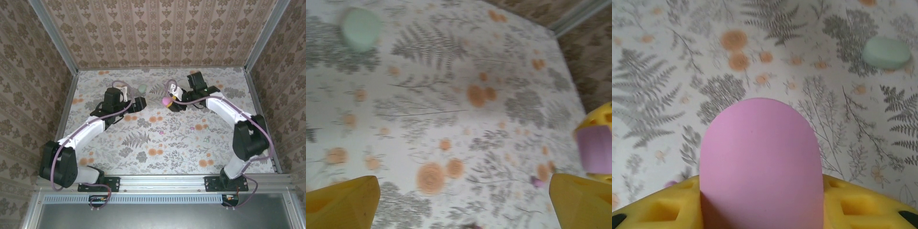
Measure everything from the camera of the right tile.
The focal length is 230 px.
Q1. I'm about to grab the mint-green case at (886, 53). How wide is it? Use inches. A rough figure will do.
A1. It's about 2 inches across.

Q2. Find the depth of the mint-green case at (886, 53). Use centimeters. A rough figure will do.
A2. Around 30 centimeters.

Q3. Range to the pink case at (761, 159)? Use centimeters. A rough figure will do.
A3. Close to 7 centimeters.

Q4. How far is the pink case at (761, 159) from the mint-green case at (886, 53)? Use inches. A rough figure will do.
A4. About 12 inches apart.

